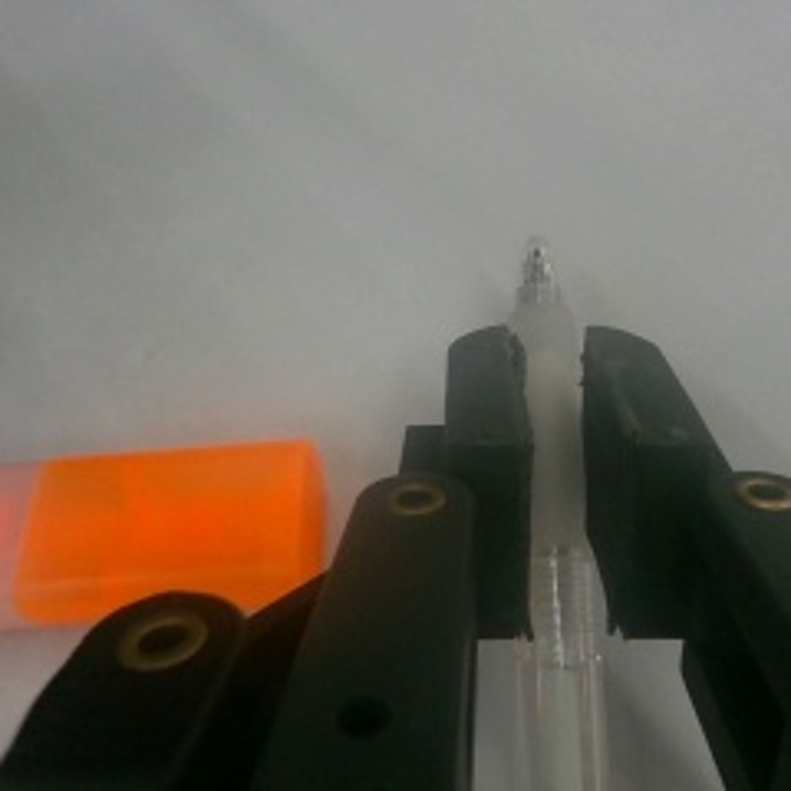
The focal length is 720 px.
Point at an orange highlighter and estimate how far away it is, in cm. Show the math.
Position in the image: (14, 545)
Endpoints: (53, 463), (66, 620)
Span in pixels = sqrt((66 - 53)**2 + (620 - 463)**2) = 158 px
Physical span ~ 2.3 cm
Distance = focal length * physical span / span in pixels = 720 * 2.3 / 158 = 10.5 cm
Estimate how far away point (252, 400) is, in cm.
12.9
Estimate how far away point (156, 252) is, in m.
0.147
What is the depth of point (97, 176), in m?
0.158
